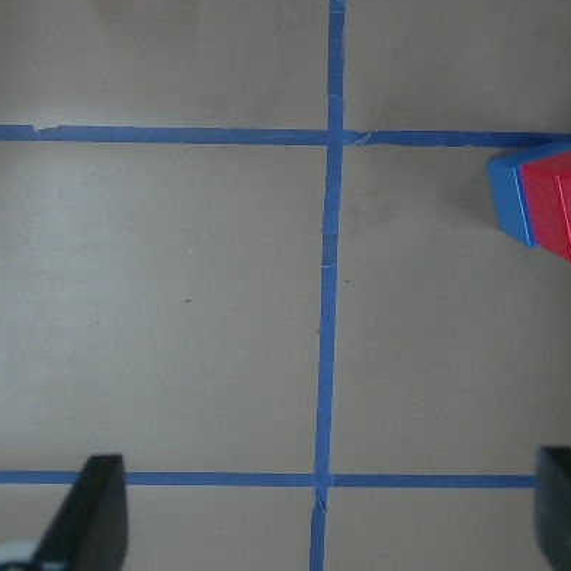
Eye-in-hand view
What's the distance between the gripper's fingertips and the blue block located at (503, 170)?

0.29 meters.

